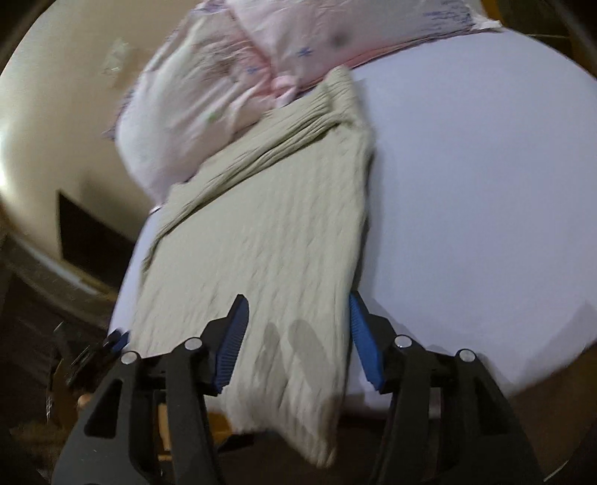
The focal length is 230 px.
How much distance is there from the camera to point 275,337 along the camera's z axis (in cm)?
14.6

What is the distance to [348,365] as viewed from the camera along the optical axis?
118mm

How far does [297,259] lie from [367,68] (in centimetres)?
35.2

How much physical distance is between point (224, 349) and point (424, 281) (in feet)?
0.38

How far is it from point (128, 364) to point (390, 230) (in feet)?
0.55

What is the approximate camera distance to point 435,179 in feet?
0.47

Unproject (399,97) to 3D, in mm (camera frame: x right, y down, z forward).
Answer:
(119, -174, 205)

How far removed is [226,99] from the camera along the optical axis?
0.36m

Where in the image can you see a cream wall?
(56,112)

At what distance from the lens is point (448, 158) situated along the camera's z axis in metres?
0.14

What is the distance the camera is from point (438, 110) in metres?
0.16

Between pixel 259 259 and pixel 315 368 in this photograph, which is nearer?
pixel 315 368

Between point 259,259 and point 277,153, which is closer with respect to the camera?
point 259,259

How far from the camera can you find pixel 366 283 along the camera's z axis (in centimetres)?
14.3

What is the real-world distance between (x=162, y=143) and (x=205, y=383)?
487 mm

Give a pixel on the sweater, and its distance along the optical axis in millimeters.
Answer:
(269, 231), 206 millimeters

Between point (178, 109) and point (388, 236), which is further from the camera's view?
point (178, 109)

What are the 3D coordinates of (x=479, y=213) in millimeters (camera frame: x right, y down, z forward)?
(118, -21, 112)

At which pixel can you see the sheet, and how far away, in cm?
(485, 187), 11.4 cm

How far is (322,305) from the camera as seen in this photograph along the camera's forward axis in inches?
5.46
